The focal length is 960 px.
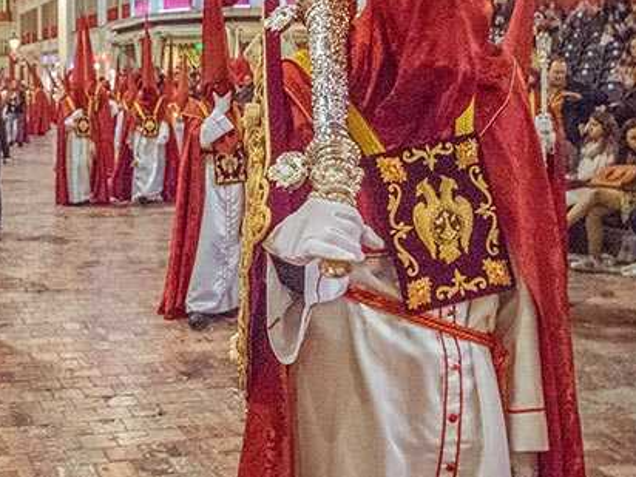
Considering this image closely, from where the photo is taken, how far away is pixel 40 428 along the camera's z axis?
227 inches

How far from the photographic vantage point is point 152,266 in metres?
11.1

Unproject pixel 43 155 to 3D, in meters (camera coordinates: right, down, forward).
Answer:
(-8.09, -2.42, 27.48)

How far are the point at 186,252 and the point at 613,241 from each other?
5.48 m

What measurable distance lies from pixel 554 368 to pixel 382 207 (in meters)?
0.62

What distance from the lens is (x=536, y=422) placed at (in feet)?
8.96

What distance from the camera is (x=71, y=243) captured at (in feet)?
41.4

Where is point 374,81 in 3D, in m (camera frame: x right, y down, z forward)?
(0.15, -0.43, 2.63)

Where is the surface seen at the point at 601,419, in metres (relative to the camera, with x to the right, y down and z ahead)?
(1.65, 1.06, 6.33)

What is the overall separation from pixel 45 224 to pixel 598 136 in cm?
775

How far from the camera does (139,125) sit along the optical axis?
16.5 m

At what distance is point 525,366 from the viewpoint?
2.73 meters

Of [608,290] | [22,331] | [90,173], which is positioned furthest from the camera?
[90,173]

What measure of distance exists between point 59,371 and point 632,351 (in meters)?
4.35

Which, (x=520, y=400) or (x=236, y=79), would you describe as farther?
(x=236, y=79)

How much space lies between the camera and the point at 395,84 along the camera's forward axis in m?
2.58

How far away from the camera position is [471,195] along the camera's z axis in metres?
2.71

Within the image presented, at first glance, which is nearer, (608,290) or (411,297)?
(411,297)

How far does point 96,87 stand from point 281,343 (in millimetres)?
16249

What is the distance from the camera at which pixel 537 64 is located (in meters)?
7.94

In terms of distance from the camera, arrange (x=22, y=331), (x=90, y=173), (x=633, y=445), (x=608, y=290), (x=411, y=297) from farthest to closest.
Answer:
(x=90, y=173) → (x=608, y=290) → (x=22, y=331) → (x=633, y=445) → (x=411, y=297)

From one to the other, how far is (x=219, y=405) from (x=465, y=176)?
3.96 metres

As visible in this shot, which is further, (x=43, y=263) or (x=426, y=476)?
(x=43, y=263)
